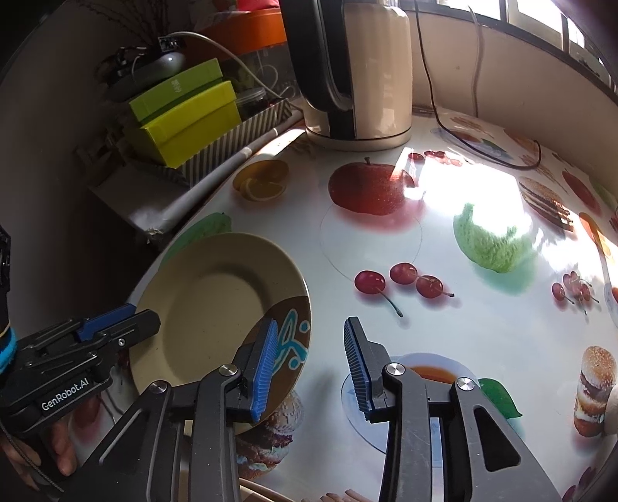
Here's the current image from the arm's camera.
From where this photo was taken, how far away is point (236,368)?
Along the camera's viewing axis, point (236,368) is 7.8 cm out.
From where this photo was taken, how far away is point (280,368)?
Along the camera's viewing axis, point (280,368) is 11.6 cm out.
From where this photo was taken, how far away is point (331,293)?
Along the camera's viewing axis, point (331,293) is 15.5 cm out.
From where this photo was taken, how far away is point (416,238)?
Along the camera's viewing axis, point (416,238) is 16.8 cm out.
